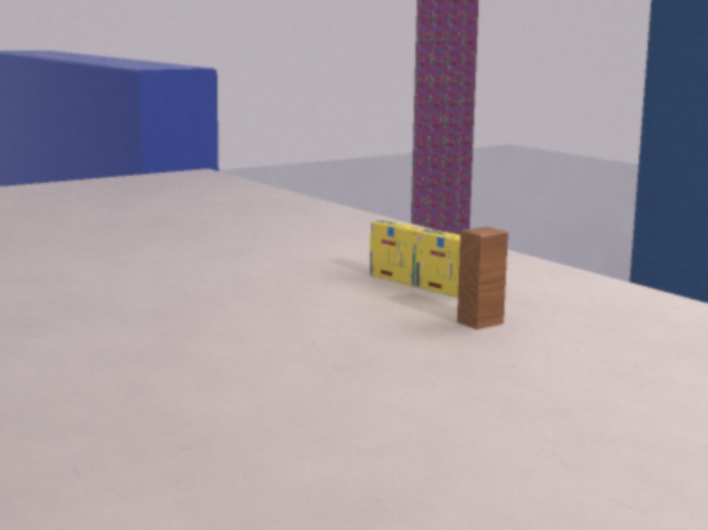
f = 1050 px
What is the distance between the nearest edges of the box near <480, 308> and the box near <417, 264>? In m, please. 0.048
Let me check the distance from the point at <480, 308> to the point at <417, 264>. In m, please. 0.121
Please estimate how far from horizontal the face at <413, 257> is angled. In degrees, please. 90
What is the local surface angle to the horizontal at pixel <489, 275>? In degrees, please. 90
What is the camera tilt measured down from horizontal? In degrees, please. 14
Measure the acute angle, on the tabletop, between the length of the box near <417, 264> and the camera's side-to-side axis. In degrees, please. 45
